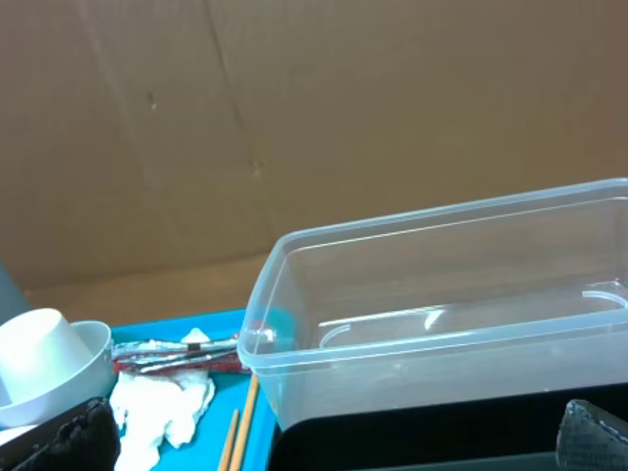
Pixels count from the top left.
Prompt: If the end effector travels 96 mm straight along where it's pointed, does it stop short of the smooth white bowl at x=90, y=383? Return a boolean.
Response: True

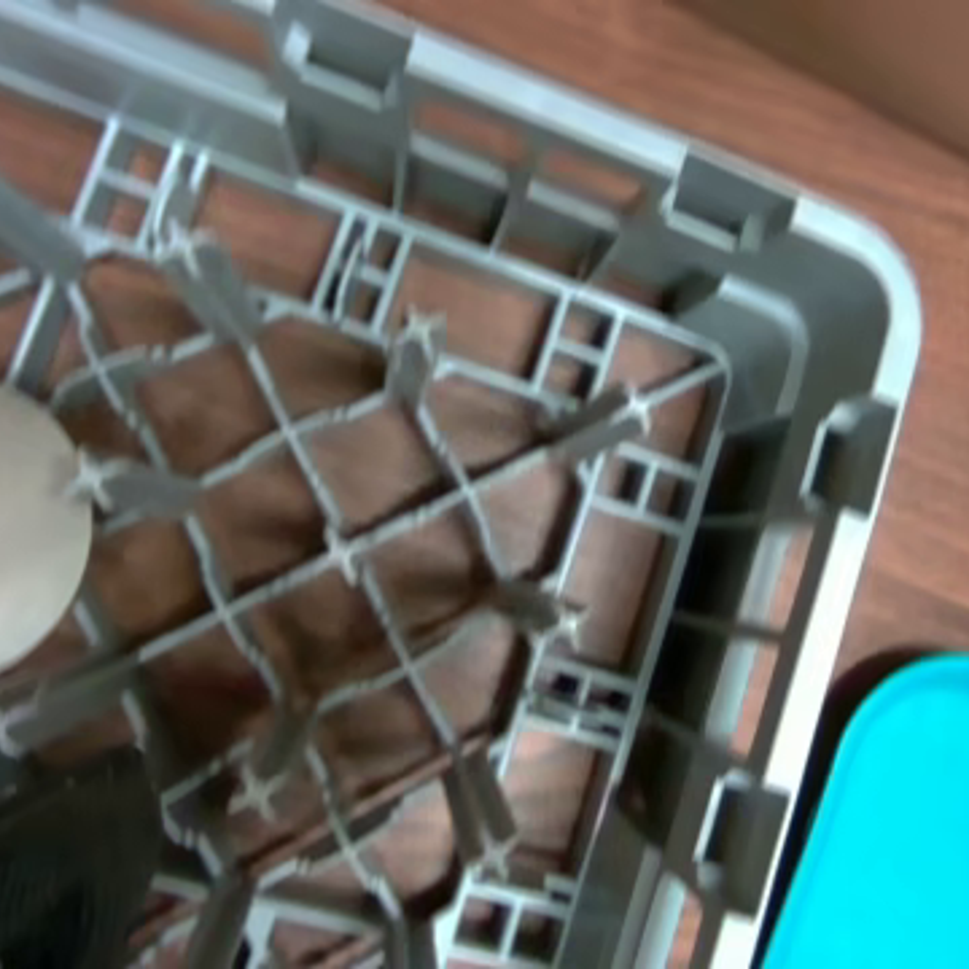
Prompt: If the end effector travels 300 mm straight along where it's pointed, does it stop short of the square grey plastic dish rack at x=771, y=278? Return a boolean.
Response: False

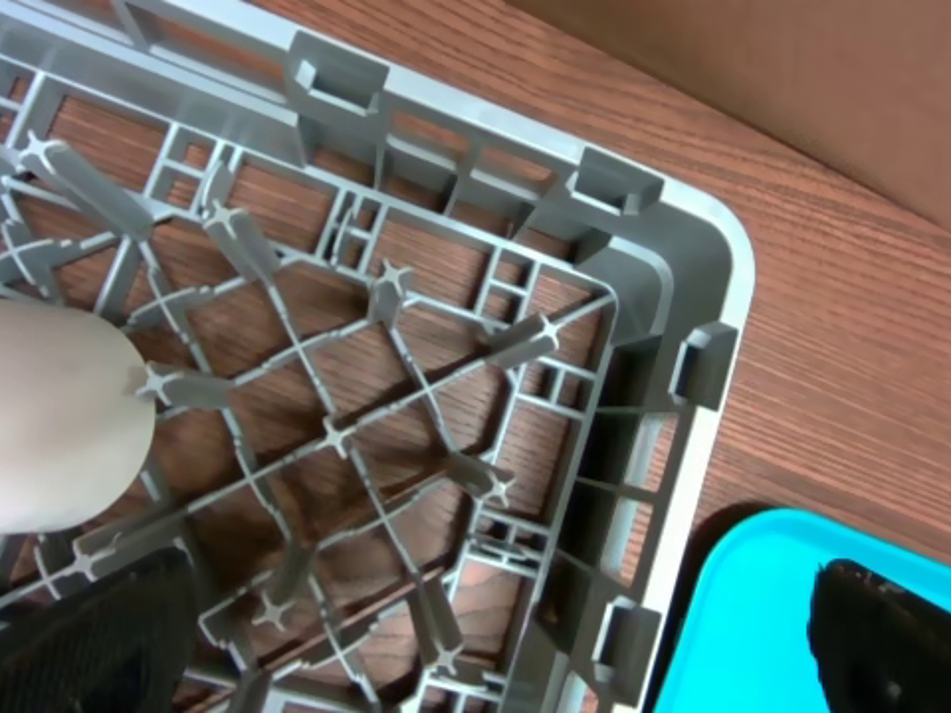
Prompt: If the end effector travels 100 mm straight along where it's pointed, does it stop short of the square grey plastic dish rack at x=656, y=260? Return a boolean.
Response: True

